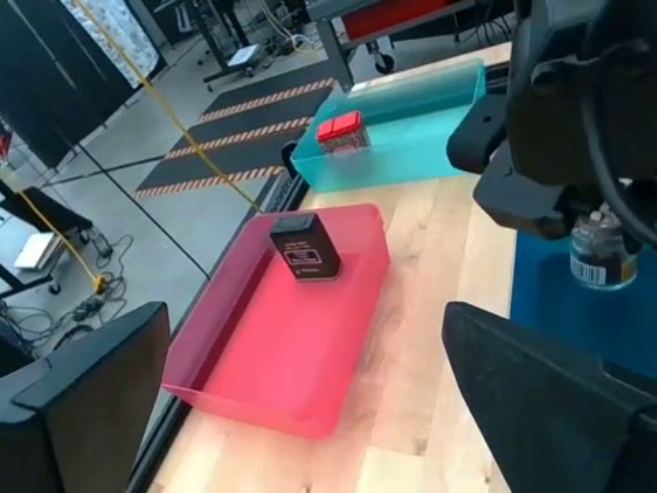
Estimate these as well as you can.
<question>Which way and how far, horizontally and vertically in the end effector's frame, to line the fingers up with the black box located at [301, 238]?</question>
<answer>Right by 3.1 cm / down by 10.4 cm.</answer>
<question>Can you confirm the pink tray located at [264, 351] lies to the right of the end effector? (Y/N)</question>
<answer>N.</answer>
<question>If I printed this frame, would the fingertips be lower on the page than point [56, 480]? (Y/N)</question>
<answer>N.</answer>
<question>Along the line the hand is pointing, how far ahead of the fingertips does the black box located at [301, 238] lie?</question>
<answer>38.3 cm.</answer>
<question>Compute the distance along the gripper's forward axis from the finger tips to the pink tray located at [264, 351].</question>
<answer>33.6 cm.</answer>
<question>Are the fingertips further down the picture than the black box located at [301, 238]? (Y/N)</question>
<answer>Y.</answer>
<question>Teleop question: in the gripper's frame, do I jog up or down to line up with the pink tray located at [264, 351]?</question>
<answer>Down.</answer>
